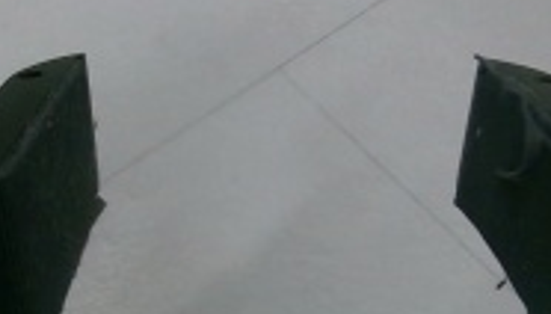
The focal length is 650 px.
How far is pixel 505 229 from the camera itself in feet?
0.336

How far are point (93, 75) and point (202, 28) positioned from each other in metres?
0.036

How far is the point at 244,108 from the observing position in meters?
0.178

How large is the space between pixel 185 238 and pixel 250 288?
21mm

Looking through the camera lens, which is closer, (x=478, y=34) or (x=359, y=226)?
(x=359, y=226)

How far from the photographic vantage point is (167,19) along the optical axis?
7.62 inches

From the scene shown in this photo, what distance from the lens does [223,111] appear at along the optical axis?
17.7cm

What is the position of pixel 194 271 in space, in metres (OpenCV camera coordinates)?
(-0.020, 0.027, 0.153)

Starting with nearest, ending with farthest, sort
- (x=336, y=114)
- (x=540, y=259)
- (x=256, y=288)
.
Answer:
1. (x=540, y=259)
2. (x=256, y=288)
3. (x=336, y=114)

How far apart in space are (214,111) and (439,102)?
0.204 ft

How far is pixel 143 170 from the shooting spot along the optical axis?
166 millimetres

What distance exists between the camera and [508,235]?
10.2cm

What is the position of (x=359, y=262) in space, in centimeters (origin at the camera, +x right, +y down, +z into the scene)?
(2.0, 2.5, 15.6)

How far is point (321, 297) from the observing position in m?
0.151

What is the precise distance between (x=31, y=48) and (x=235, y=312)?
9.9 centimetres

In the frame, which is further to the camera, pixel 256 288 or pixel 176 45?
pixel 176 45

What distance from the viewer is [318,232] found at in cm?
15.9

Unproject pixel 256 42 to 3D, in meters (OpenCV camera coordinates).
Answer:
(-0.006, -0.033, 0.190)

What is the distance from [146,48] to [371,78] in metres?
0.066

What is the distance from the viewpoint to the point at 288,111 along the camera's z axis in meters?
0.178

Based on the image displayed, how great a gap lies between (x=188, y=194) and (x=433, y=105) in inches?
2.83

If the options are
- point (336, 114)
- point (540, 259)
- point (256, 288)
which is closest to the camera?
point (540, 259)

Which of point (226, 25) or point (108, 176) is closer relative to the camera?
point (108, 176)
